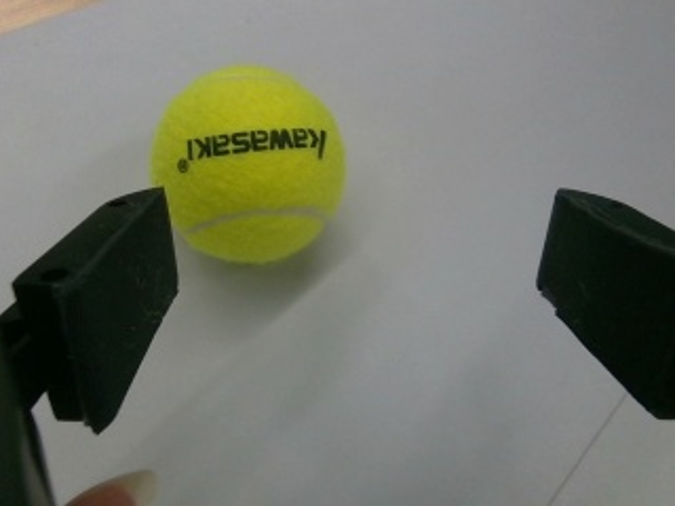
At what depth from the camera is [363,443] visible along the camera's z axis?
15.7 centimetres

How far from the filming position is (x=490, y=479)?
15.8 cm

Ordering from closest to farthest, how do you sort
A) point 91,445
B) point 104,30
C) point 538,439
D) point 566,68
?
point 91,445 < point 538,439 < point 104,30 < point 566,68

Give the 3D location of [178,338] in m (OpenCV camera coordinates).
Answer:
(-0.057, 0.030, 0.162)

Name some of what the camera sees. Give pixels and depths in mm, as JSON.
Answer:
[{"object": "yellow tennis ball", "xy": [247, 163], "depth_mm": 130}]

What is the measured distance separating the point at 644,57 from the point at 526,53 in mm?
85

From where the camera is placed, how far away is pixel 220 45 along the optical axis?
23.4 centimetres

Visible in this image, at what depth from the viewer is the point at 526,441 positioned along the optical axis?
0.545 ft

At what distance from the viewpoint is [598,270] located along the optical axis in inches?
3.37

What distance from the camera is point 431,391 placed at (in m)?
0.169

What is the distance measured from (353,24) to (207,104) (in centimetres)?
15.9

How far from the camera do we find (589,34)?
0.958ft

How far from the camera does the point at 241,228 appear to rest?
138 mm

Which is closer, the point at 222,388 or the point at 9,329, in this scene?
the point at 9,329

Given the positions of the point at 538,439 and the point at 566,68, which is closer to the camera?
the point at 538,439

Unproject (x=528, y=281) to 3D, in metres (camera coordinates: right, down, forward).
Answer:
(0.082, 0.012, 0.198)

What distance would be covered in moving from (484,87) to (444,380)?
16.4 centimetres

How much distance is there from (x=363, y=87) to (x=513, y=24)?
120 mm
